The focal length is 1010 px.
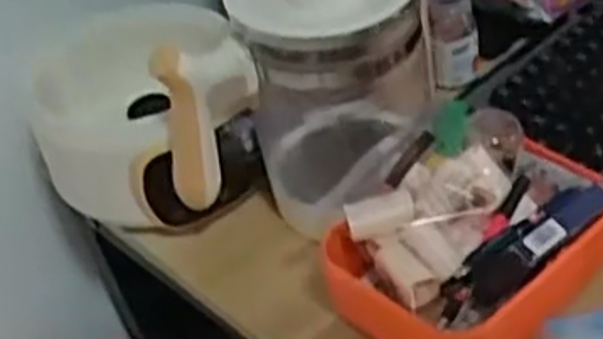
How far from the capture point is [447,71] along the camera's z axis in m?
0.869

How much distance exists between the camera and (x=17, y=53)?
1.105 metres

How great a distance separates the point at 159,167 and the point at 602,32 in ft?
1.286

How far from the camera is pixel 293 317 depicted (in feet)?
2.371

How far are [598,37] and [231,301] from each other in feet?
1.256

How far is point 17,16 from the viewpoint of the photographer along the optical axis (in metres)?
1.067

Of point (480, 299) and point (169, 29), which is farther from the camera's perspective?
point (169, 29)

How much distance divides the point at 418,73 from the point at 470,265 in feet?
0.483

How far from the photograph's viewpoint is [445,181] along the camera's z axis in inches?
25.43

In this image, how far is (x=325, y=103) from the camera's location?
69.0 centimetres

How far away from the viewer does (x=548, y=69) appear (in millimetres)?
823

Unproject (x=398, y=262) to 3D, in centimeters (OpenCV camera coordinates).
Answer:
(6.3, 6.0, 65.6)

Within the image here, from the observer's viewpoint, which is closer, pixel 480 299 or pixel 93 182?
pixel 480 299

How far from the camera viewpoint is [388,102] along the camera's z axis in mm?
699

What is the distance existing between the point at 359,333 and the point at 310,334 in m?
0.038

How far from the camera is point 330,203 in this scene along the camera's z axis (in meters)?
0.665

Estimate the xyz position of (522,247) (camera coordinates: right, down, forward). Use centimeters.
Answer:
(13.4, 4.7, 60.1)

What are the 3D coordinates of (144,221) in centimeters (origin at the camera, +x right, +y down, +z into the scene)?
(-11.4, 3.9, 77.9)

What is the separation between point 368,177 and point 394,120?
0.084m

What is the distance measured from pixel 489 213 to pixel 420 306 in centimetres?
7.8
